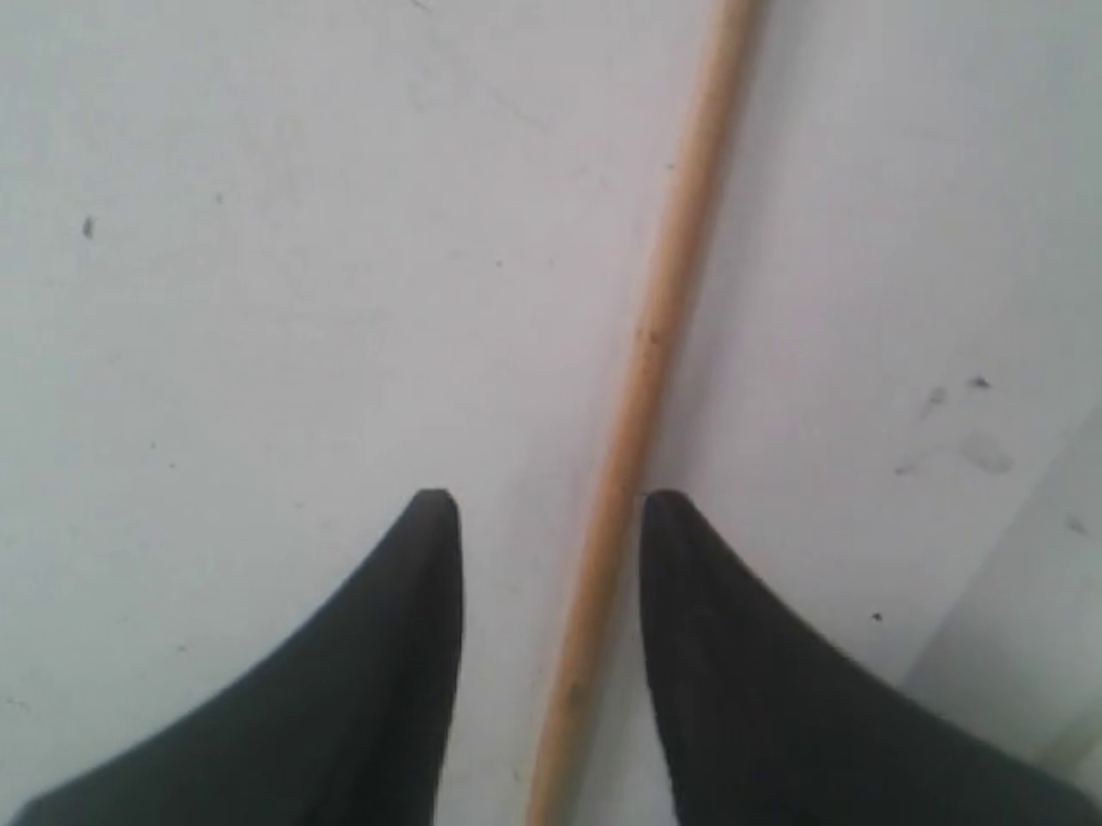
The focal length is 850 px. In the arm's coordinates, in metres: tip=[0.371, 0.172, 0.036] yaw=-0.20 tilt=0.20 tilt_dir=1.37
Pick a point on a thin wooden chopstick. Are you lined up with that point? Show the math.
Thin wooden chopstick: at (663, 291)
Spot straight below the gripper: (543, 518)
Gap right in the image ≈ 0.020 m
Gap up in the image ≈ 0.042 m
Image right, in the arm's axes = (cos(yaw), sin(yaw)) = (cos(-0.20), sin(-0.20)) = (0.980, -0.199)
Image up, in the arm's axes = (-sin(yaw), cos(yaw)) = (0.199, 0.980)
Move = gap right · image right + gap up · image up = 0.020 · (0.980, -0.199) + 0.042 · (0.199, 0.980) = (0.028, 0.037) m
Goal = tip + move = (0.371, 0.172) + (0.028, 0.037) = (0.399, 0.209) m
Distance to move = √(0.028² + 0.037²) = 0.046 m
Lined up (within 0.02 m)? 0.046 ≥ 0.02, so no
